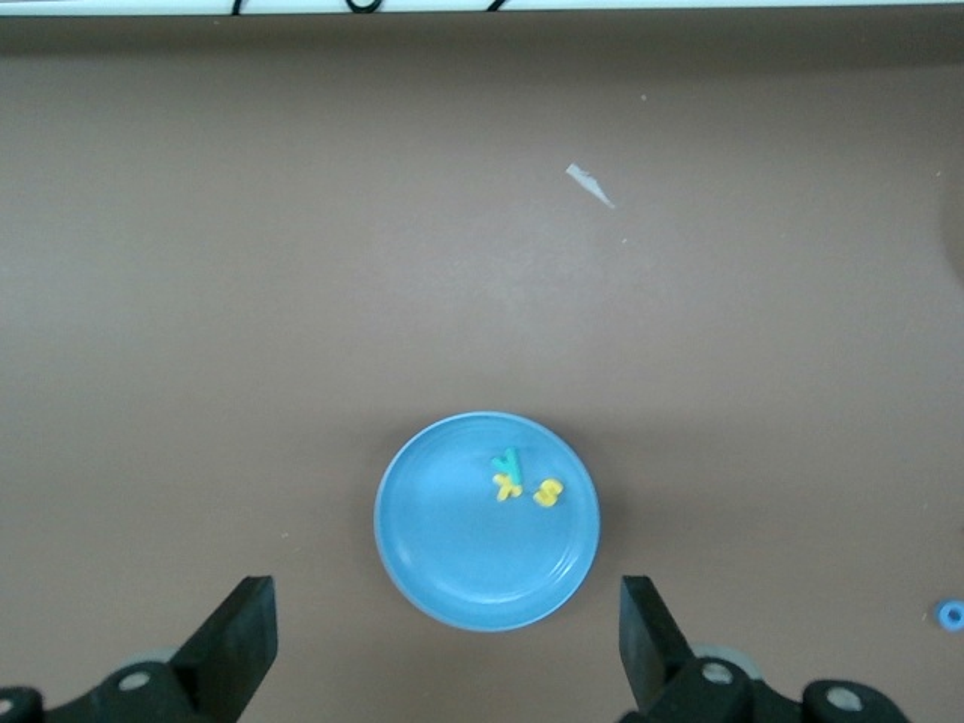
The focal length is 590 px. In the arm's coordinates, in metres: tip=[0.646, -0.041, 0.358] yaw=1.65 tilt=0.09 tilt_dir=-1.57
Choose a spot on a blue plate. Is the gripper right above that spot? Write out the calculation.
Blue plate: at (451, 541)
Where the gripper would land: (511, 403)
Error right in the image ~ -0.056 m
Error up in the image ~ -0.125 m
Image right, in the arm's axes = (cos(yaw), sin(yaw)) = (cos(1.65), sin(1.65)) = (-0.079, 0.997)
Image up, in the arm's axes = (-sin(yaw), cos(yaw)) = (-0.997, -0.079)
Move = error right * image right + error up * image up = -0.056 * (-0.079, 0.997) + (-0.125) * (-0.997, -0.079) = (0.129, -0.046) m
New position = tip + move = (0.646, -0.041) + (0.129, -0.046) = (0.775, -0.087) m
Length of the move = sqrt(0.129**2 + (-0.046)**2) = 0.137 m
Lined up (within 0.02 m)? 0.137 >= 0.02, so no
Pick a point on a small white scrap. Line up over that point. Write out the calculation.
Small white scrap: at (591, 183)
Where the gripper would land: (511, 403)
Error right in the image ~ 0.074 m
Error up in the image ~ 0.195 m
Image right, in the arm's axes = (cos(yaw), sin(yaw)) = (cos(1.65), sin(1.65)) = (-0.079, 0.997)
Image up, in the arm's axes = (-sin(yaw), cos(yaw)) = (-0.997, -0.079)
Move = error right * image right + error up * image up = 0.074 * (-0.079, 0.997) + 0.195 * (-0.997, -0.079) = (-0.200, 0.058) m
New position = tip + move = (0.646, -0.041) + (-0.200, 0.058) = (0.446, 0.017) m
Length of the move = sqrt((-0.200)**2 + 0.058**2) = 0.208 m
Already lined up (within 0.02 m)? 0.208 >= 0.02, so no
